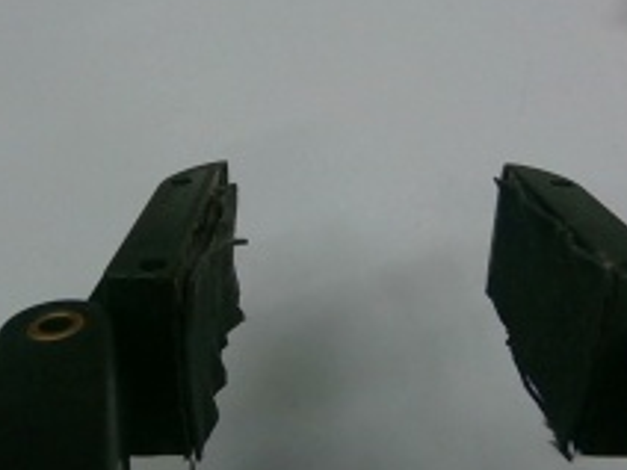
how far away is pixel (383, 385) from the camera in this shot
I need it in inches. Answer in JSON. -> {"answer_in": 5.9}
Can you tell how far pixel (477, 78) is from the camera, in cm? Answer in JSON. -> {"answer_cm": 20.3}
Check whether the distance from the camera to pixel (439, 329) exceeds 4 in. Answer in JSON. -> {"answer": true}
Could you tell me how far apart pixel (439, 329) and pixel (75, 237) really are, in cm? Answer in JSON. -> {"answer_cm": 9.7}
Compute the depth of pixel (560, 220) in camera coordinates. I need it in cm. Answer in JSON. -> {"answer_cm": 8.9}
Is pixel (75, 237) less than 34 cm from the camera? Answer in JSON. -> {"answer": true}
